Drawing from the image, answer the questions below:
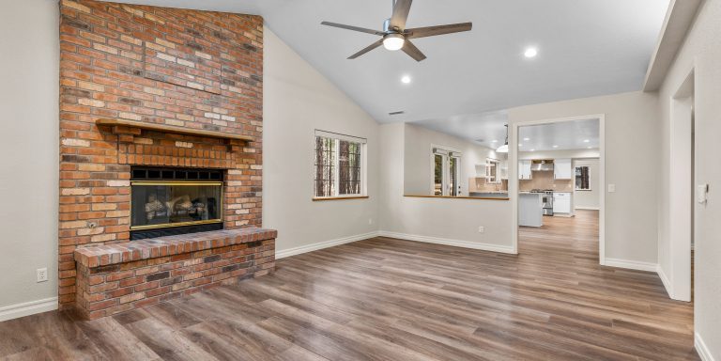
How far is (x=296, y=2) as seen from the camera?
163 inches

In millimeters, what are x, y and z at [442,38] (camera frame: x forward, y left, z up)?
(4133, -992, 1718)

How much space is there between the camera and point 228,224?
421cm

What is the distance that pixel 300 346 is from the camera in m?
2.31

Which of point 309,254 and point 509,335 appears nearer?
point 509,335

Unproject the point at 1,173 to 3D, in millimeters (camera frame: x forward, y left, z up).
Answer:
(2758, 2894, 57)

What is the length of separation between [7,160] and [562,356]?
4396 millimetres

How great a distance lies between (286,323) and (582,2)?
3862mm

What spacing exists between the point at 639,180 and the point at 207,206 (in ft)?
18.0

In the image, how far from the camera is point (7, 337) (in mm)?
2465

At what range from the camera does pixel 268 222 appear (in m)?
4.77

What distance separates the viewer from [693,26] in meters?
2.46

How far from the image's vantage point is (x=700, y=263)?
85.0 inches

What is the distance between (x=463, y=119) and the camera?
6.84 metres

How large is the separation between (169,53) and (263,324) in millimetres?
3003

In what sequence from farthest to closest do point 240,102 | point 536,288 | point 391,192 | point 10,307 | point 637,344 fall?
point 391,192
point 240,102
point 536,288
point 10,307
point 637,344

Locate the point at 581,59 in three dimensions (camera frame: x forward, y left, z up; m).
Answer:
(4.01, -2.59, 1.41)

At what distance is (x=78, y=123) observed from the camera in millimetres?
3064

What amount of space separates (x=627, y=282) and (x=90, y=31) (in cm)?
606

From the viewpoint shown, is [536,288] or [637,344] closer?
[637,344]

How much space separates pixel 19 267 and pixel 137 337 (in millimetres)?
1352

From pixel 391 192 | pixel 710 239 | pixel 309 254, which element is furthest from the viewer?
pixel 391 192

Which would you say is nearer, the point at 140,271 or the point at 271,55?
the point at 140,271
